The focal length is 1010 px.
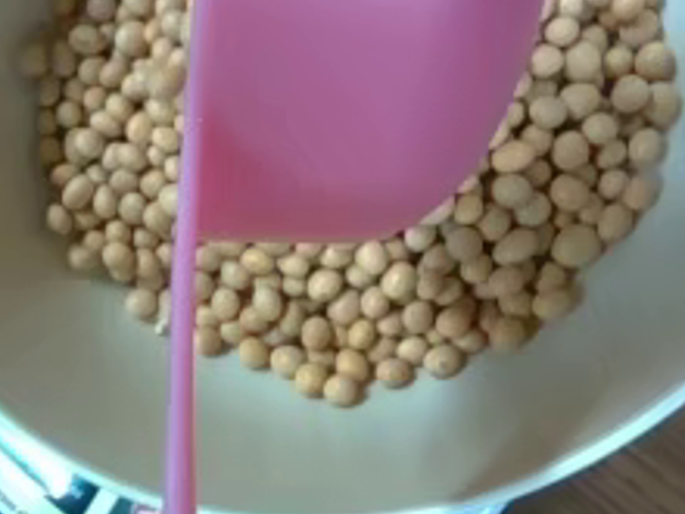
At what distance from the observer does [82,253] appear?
21.1 centimetres

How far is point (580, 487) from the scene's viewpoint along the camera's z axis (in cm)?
24.1

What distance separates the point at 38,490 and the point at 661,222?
0.160 m

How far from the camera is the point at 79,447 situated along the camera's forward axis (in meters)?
0.161

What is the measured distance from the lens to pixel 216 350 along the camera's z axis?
0.687ft

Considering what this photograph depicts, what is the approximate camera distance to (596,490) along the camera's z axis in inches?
9.47

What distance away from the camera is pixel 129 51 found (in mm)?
209

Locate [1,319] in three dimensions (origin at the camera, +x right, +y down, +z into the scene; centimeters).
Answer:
(-6.4, 1.2, 18.2)

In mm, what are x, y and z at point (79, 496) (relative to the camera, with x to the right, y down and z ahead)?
(-67, 61, 246)

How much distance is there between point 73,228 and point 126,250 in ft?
0.047

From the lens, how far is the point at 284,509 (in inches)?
6.08

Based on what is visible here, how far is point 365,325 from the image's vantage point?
202 mm

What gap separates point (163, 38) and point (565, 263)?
0.090 meters

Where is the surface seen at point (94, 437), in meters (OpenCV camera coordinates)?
(-0.042, 0.031, 0.166)

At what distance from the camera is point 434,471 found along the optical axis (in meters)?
0.160
